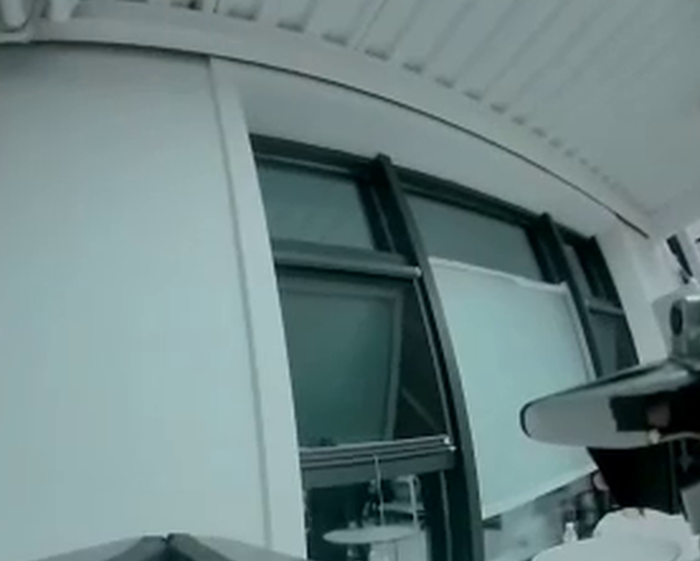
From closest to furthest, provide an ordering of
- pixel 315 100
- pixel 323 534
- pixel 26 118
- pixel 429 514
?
pixel 26 118
pixel 323 534
pixel 429 514
pixel 315 100

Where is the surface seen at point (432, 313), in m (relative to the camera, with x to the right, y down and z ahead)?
(0.357, 0.136, 1.775)

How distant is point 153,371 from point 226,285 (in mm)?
323

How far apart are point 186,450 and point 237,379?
222mm

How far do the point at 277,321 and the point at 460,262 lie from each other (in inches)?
57.99

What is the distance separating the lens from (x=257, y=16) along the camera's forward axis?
1.575 metres

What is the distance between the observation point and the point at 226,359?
90.9cm

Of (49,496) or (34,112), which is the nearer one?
(49,496)

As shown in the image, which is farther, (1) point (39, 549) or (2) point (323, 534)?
(2) point (323, 534)

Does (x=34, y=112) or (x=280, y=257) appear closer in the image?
(x=34, y=112)

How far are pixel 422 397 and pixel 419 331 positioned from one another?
281mm

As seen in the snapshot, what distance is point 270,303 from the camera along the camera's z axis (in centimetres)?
104.8

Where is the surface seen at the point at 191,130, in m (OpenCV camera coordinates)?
(-0.494, -0.533, 1.225)

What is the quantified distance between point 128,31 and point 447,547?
2.380 m

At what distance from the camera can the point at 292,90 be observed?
1.697 metres

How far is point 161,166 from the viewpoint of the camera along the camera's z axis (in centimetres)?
108.2

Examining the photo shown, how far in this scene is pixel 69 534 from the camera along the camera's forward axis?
1.675 ft

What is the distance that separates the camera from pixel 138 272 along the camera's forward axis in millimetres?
874

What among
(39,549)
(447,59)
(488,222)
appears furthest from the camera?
(488,222)

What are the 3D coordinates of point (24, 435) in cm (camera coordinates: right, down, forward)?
(-65.0, 31.4, 54.2)

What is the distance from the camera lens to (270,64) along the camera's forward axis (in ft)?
5.271

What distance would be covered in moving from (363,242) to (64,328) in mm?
1516

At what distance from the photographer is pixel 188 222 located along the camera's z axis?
1.036 m
